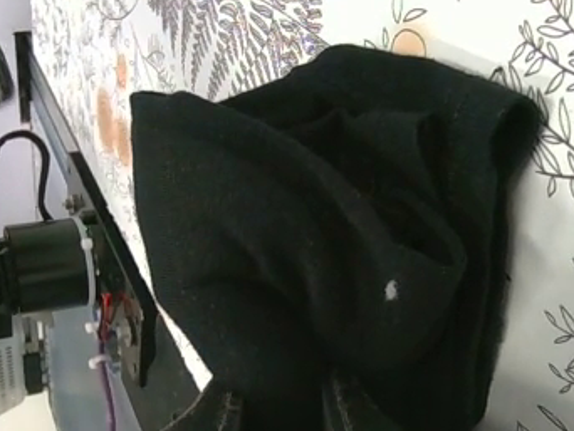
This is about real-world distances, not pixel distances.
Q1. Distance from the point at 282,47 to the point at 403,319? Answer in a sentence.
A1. Measured in 3D, the distance from the point at 403,319 to the point at 282,47 is 11.3 cm.

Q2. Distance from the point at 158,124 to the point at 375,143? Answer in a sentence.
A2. Measured in 3D, the distance from the point at 375,143 to the point at 158,124 is 4.3 cm.

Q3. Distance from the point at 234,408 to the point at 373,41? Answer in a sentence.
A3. Measured in 3D, the distance from the point at 373,41 to the point at 234,408 is 9.9 cm.

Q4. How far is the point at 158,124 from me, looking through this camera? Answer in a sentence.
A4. The z-distance from the camera to the point at 158,124 is 13.2 cm.

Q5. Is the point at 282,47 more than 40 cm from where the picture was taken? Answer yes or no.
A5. no

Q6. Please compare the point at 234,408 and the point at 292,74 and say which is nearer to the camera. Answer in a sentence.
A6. The point at 234,408 and the point at 292,74 differ in depth, and the closer of them is the point at 234,408.

